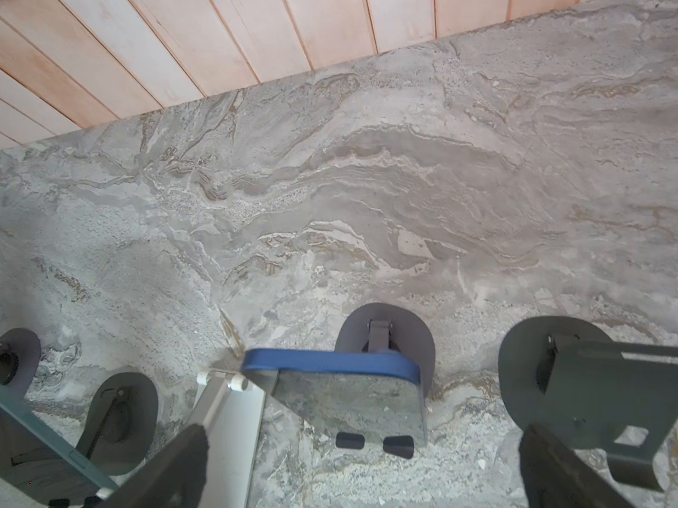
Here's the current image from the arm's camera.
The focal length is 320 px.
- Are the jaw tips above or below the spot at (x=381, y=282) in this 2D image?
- The jaw tips appear below the spot at (x=381, y=282) in the 2D image.
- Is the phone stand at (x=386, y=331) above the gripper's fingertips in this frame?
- Yes.
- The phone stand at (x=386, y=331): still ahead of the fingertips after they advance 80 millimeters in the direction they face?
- yes
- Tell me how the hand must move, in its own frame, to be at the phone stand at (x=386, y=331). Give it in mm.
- Shift 21 millimeters right, 76 millimeters down and 140 millimeters forward.
